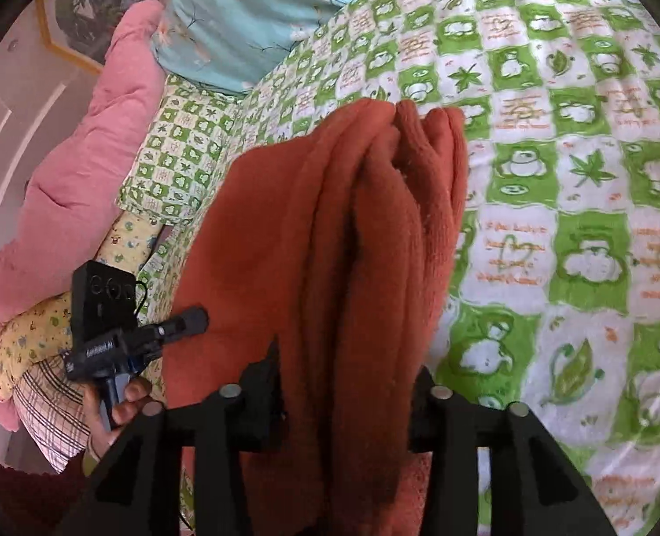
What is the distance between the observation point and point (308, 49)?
32.8cm

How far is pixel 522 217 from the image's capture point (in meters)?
0.109

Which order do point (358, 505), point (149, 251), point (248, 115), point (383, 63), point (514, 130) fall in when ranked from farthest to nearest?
point (149, 251), point (248, 115), point (383, 63), point (514, 130), point (358, 505)

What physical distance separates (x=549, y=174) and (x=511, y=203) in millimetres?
30

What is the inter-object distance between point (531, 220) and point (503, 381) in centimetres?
7.7

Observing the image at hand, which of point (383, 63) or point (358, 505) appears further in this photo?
point (383, 63)

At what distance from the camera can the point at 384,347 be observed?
0.078 metres

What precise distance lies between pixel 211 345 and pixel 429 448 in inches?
5.75

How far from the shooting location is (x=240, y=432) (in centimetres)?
6.6

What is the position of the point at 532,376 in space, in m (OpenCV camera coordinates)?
(0.083, 0.044, 0.082)

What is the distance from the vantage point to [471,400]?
0.095 meters

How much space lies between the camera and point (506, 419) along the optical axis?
6.1 centimetres

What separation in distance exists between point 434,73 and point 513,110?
0.080m

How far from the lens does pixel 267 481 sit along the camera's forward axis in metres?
0.073

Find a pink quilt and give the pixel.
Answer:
(73,149)

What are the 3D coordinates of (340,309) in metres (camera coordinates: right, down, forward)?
(0.003, 0.014, 0.092)

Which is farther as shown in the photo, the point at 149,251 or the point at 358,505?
the point at 149,251

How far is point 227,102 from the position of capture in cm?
54.2
